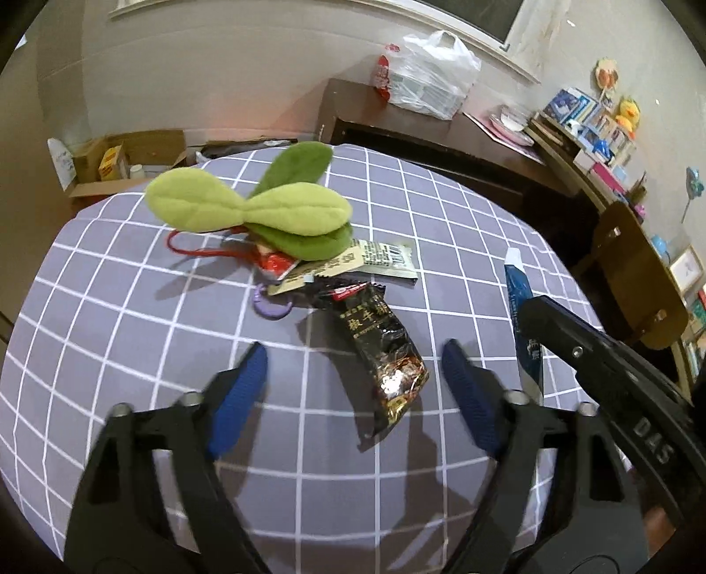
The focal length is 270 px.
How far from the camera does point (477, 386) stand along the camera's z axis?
0.081 m

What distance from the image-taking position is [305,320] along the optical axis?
14.9 centimetres

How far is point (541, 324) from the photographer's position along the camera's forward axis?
0.106m

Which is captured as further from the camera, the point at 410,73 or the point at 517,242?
the point at 410,73

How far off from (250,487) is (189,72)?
1.038 metres

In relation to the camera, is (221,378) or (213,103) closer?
(221,378)

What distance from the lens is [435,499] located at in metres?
0.102

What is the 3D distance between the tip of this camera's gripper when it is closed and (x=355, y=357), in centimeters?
1.7

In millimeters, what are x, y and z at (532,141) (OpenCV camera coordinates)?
(691, -510, 805)

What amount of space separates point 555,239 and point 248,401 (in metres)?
1.101

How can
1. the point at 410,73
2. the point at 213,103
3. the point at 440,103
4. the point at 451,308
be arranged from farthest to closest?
1. the point at 213,103
2. the point at 440,103
3. the point at 410,73
4. the point at 451,308

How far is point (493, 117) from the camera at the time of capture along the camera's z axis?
84.0 cm

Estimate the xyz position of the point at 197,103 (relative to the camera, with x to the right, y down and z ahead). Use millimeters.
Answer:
(-546, -588, 689)

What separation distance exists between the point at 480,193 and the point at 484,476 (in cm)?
68.9

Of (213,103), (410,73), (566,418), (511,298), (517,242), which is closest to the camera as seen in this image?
(566,418)

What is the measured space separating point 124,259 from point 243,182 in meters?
0.115

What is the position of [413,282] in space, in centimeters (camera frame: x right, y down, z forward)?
(4.0, 0.7, 18.7)

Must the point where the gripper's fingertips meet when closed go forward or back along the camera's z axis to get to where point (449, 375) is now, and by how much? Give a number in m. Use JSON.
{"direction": "back", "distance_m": 0.026}

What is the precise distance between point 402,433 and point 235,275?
0.427 ft

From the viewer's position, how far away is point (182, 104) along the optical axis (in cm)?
67.2

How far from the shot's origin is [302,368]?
0.132 meters

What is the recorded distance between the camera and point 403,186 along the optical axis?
0.856 ft

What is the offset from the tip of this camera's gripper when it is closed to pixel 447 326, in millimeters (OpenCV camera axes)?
(62, 1, 42)

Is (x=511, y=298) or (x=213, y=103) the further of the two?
(x=213, y=103)

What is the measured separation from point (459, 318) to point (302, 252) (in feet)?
0.378

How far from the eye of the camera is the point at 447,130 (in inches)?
25.13

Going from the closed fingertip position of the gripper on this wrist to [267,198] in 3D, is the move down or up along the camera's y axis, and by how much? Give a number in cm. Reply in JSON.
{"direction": "up", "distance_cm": 7.6}
